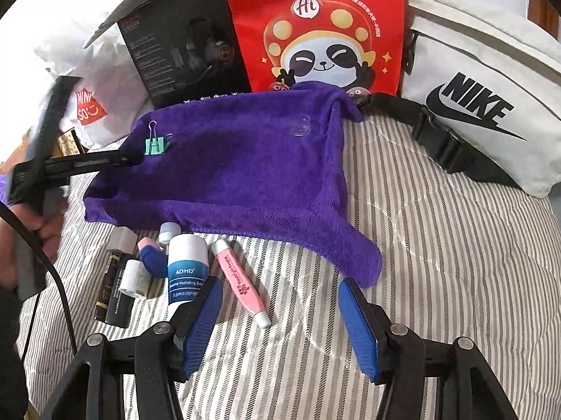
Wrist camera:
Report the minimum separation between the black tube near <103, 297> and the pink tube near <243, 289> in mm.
113 mm.
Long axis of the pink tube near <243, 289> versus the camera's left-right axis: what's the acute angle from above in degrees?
58 deg.
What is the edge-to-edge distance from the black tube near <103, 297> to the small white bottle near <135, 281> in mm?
23 mm.
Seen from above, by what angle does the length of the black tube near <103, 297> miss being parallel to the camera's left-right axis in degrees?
89 deg.
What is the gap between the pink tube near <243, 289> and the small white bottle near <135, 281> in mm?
69 mm.
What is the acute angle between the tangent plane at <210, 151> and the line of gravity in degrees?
89 deg.
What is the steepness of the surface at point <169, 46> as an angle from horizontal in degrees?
90 deg.
